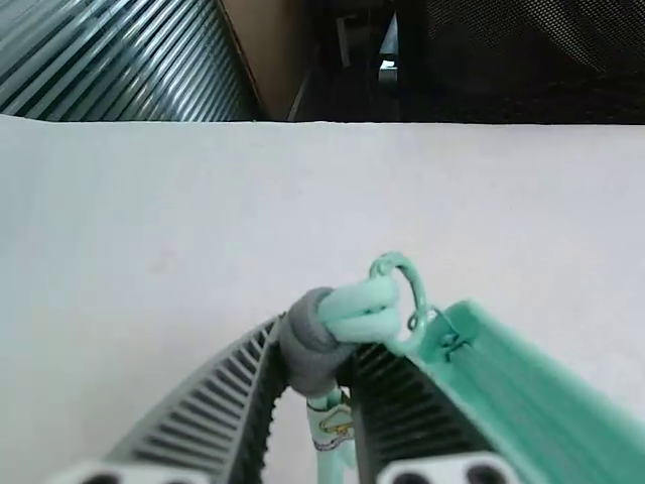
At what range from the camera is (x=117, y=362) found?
0.826ft

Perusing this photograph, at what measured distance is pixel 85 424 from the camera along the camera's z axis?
23.5 cm

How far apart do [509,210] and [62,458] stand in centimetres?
28.4

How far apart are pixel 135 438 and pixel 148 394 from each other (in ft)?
0.564

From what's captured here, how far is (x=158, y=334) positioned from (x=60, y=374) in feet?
0.181

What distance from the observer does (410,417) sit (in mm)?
92

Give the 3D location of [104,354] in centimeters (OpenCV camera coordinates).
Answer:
(-11.6, 6.5, 25.5)

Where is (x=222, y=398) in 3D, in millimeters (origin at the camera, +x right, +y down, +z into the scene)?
(-19, 34, 96)

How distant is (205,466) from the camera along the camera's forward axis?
8.2 cm

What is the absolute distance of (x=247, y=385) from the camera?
10.3 cm

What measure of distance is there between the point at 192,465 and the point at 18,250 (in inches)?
11.06

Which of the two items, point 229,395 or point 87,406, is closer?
point 229,395

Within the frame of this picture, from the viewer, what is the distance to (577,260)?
266mm

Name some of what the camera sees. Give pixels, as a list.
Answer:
- zip cord (354, 301)

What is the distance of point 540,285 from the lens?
0.850 feet

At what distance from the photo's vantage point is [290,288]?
0.271 metres

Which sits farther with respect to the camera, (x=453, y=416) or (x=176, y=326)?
(x=176, y=326)

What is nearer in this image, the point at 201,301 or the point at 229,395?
the point at 229,395
